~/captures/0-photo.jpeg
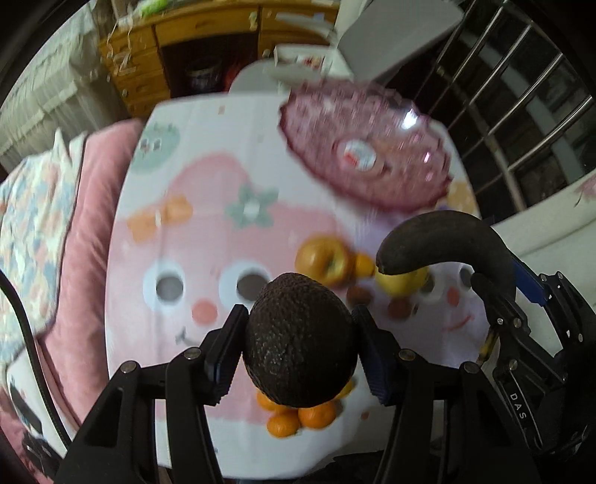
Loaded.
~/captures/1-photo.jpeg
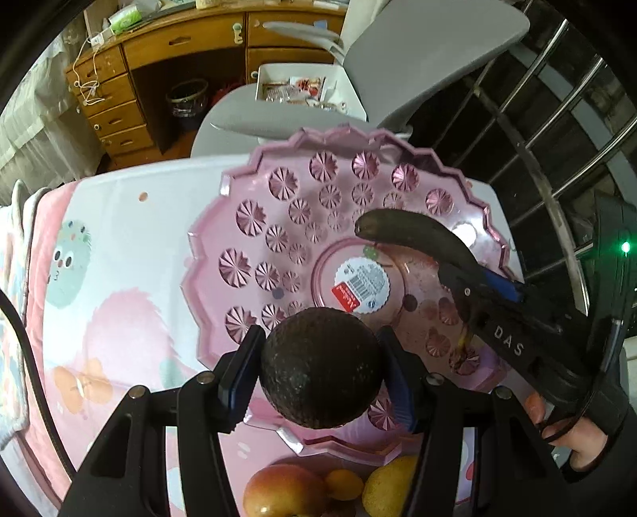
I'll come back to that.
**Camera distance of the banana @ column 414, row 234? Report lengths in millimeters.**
172

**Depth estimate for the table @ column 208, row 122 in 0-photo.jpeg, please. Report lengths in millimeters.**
334

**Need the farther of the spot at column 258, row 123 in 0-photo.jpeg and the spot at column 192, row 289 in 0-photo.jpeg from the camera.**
spot at column 258, row 123 in 0-photo.jpeg

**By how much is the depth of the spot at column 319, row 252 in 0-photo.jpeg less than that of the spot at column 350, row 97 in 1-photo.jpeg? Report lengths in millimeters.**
280

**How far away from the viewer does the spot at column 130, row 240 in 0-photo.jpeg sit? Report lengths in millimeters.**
268

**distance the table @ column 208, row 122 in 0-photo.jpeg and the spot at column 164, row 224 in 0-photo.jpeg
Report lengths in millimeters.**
198

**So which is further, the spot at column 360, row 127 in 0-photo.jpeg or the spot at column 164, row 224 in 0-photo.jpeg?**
spot at column 360, row 127 in 0-photo.jpeg

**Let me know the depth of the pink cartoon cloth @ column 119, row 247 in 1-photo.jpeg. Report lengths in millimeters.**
200

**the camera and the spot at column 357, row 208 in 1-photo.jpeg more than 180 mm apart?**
yep

